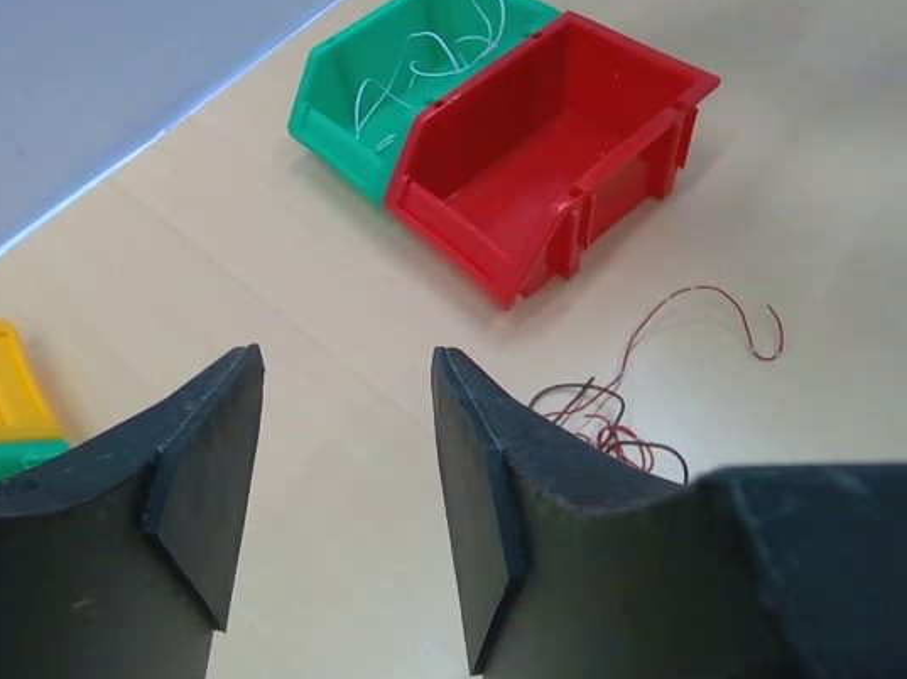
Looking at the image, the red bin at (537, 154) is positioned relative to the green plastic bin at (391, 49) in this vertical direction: down.
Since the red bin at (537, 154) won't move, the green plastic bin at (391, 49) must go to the right in the image to meet it.
